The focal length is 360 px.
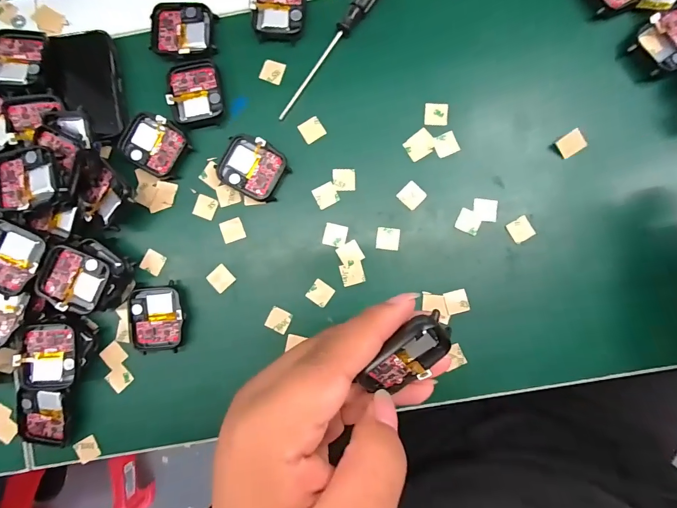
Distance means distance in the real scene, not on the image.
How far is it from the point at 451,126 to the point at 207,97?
17.3cm

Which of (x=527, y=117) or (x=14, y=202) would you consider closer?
(x=14, y=202)

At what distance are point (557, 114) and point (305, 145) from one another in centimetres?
17.9

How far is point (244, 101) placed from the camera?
256mm

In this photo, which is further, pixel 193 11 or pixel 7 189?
pixel 193 11

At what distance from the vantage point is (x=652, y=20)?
26.0cm

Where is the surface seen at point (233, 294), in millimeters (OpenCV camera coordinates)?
(-76, 28, 257)

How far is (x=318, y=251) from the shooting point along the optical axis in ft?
0.843

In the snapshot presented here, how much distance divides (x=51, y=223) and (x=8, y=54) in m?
0.117

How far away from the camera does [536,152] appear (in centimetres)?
26.8

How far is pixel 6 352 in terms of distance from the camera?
234 mm

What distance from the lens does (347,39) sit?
0.259 metres

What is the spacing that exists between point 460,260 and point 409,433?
154 mm

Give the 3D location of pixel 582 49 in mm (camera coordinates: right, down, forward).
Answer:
(170, -144, 270)

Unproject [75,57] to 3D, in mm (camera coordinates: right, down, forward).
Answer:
(-193, -144, 251)

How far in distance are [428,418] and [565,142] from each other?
0.244m

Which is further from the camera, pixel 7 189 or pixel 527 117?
pixel 527 117

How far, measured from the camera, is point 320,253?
25.7 cm

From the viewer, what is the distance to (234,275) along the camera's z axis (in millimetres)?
254

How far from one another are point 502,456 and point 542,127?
253 millimetres

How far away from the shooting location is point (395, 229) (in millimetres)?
260
